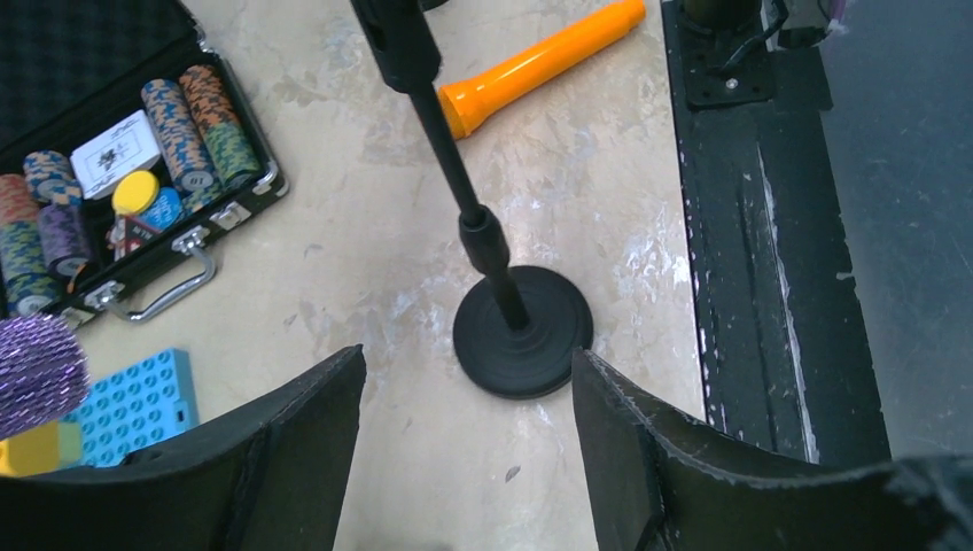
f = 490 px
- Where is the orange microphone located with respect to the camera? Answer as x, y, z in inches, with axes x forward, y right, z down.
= (17.5, -0.6, -6.5)
